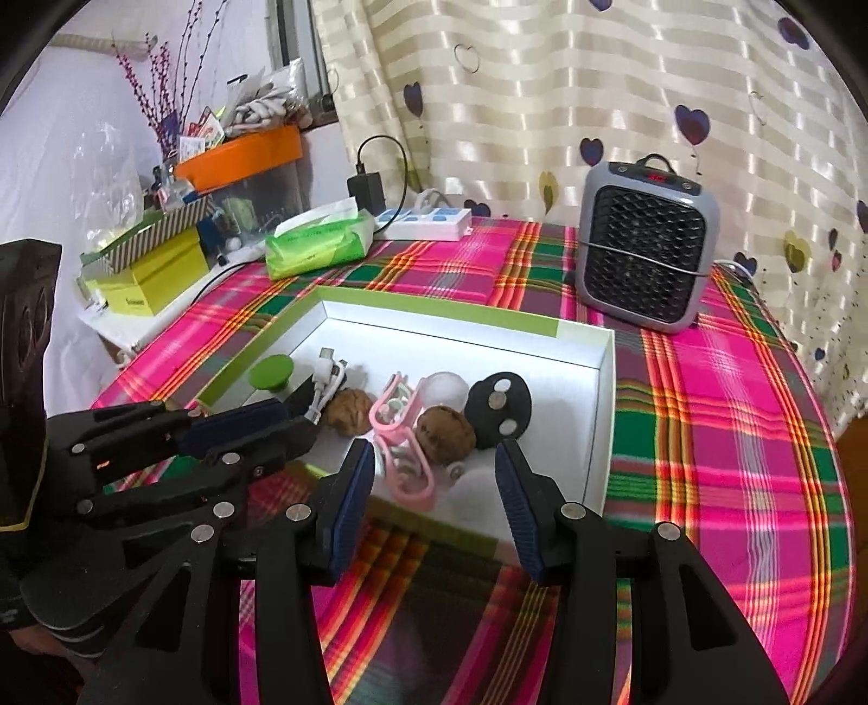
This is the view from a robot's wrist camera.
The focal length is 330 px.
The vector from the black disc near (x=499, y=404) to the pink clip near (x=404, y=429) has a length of 52 mm.
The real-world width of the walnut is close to 27 mm.
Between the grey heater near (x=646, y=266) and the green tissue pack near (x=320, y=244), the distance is 357 mm.
